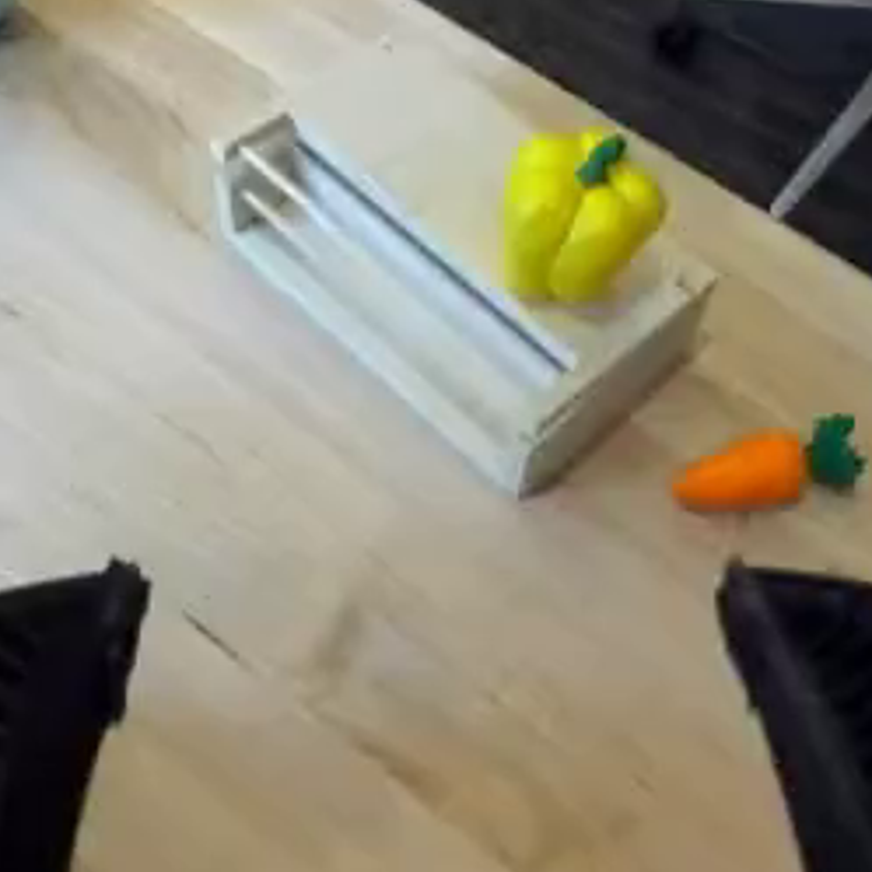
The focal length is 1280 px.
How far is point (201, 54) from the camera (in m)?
0.631
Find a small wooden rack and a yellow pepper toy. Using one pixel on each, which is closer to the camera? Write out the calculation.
Small wooden rack: at (474, 337), depth ≈ 52.3 cm
Yellow pepper toy: at (576, 211), depth ≈ 46.0 cm
Depths: 46.0 < 52.3
Closer: yellow pepper toy
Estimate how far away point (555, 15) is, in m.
1.849
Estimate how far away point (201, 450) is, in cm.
53.3
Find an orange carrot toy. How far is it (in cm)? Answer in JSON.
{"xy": [758, 467], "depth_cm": 51.4}
